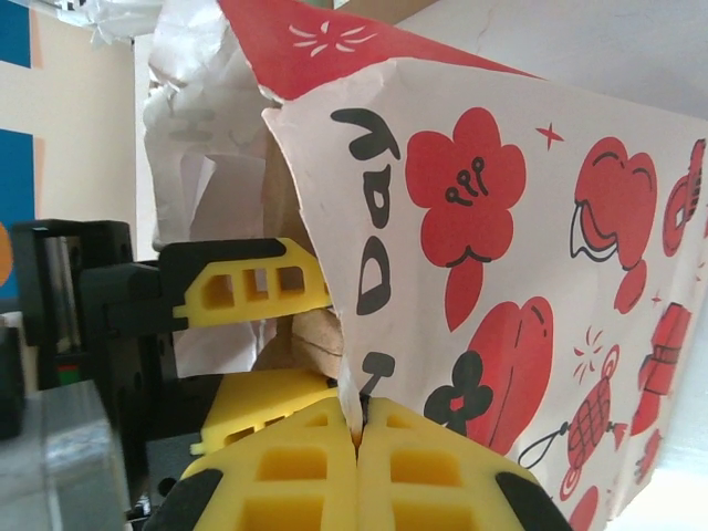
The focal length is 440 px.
1. Which object has the greater depth, the surface at (388, 478) or the surface at (449, 352)?
A. the surface at (449, 352) B. the surface at (388, 478)
A
2. How far away from the viewer does the surface at (303, 288) sit?
A. 14.9 centimetres B. 31.6 centimetres
A
3. For this image, determine the depth of the surface at (578, 33).
A. 29.9 centimetres B. 60.9 centimetres
A
4. What's the spatial distance between the surface at (388, 478) and the surface at (449, 352)?
A. 6.9 centimetres B. 4.0 centimetres
A
5. Depth of the surface at (392, 75) from the viewer?
A. 5.4 centimetres B. 10.9 centimetres
B
